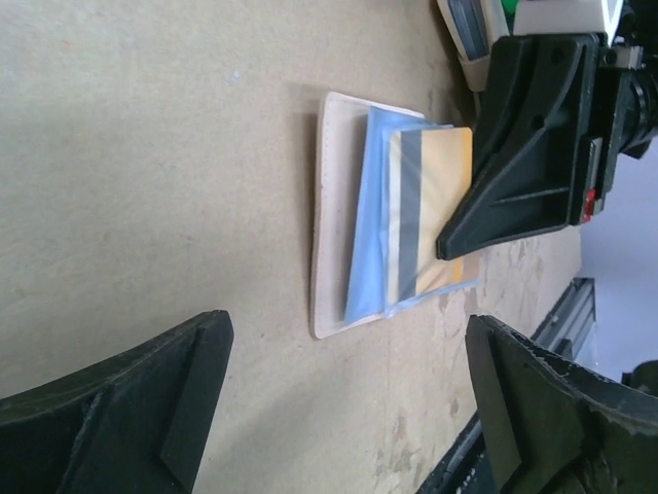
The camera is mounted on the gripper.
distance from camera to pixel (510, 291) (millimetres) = 393
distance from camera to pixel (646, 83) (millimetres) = 243
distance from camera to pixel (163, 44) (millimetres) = 145
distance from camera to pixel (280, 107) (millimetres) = 181
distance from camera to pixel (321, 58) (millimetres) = 199
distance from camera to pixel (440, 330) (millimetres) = 289
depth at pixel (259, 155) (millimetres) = 174
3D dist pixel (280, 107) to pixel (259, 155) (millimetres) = 24
